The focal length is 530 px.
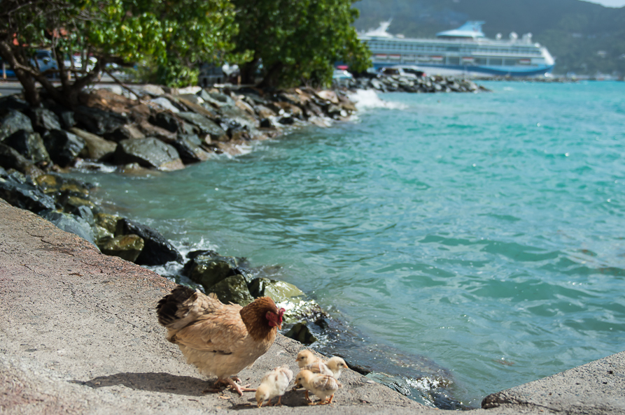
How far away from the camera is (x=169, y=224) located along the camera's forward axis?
9524mm

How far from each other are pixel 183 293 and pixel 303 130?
20.3 metres

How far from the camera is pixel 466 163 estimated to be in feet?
58.7

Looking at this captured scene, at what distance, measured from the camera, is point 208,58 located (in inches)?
748

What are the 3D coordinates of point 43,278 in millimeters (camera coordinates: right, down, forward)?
(-2293, 608, 4608)

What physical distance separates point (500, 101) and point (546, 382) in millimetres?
51217

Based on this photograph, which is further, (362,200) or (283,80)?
(283,80)

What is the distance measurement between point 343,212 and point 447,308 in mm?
4753

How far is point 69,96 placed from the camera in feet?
51.8

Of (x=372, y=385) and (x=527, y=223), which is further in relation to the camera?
(x=527, y=223)

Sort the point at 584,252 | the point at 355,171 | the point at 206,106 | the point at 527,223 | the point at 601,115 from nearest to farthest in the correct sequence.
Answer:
the point at 584,252 → the point at 527,223 → the point at 355,171 → the point at 206,106 → the point at 601,115

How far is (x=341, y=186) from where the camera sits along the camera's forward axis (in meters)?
13.6

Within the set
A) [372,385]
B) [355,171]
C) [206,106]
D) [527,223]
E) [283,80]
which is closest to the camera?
[372,385]

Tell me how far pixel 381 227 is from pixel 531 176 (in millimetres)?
8083

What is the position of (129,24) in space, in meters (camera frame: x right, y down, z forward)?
(-4.40, -4.40, 13.10)

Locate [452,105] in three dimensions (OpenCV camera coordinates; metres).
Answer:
(11.27, -8.19, 42.50)

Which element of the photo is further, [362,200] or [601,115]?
[601,115]

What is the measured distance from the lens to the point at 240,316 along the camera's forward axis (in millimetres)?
3357

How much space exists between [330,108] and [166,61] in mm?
14695

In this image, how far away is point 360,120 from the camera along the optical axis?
28.4 m

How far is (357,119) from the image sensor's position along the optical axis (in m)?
28.6

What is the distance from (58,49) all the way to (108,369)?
13760mm

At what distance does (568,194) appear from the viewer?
1350 cm
